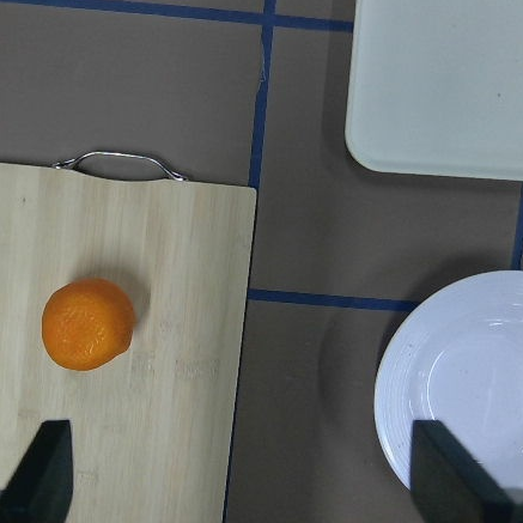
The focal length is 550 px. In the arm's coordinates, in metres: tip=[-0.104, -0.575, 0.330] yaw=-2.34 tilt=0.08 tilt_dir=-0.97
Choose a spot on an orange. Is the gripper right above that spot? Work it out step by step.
Orange: pixel (87, 318)
Going straight down, the gripper lands at: (204, 291)
Offset right in the image ≈ -0.090 m
Offset up in the image ≈ -0.009 m
Image right, in the arm's axes = (cos(yaw), sin(yaw)) = (cos(-2.34), sin(-2.34)) = (-0.696, -0.718)
Image up, in the arm's axes = (-sin(yaw), cos(yaw)) = (0.718, -0.696)
Move = offset right × image right + offset up × image up = -0.090 × (-0.696, -0.718) + (-0.009) × (0.718, -0.696) = (0.056, 0.071) m
New position = tip + move = (-0.104, -0.575) + (0.056, 0.071) = (-0.048, -0.504) m
Length of the move = √(0.056² + 0.071²) = 0.090 m
Lined up (within 0.02 m)? 0.090 ≥ 0.02, so no
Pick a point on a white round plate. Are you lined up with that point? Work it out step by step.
White round plate: pixel (479, 360)
Going straight down, the gripper lands at: (204, 291)
Offset right in the image ≈ 0.242 m
Offset up in the image ≈ -0.068 m
Image right, in the arm's axes = (cos(yaw), sin(yaw)) = (cos(-2.34), sin(-2.34)) = (-0.696, -0.718)
Image up, in the arm's axes = (-sin(yaw), cos(yaw)) = (0.718, -0.696)
Move = offset right × image right + offset up × image up = 0.242 × (-0.696, -0.718) + (-0.068) × (0.718, -0.696) = (-0.217, -0.126) m
New position = tip + move = (-0.104, -0.575) + (-0.217, -0.126) = (-0.321, -0.701) m
Length of the move = √((-0.217)² + (-0.126)²) = 0.251 m
Lined up (within 0.02 m)? 0.251 ≥ 0.02, so no
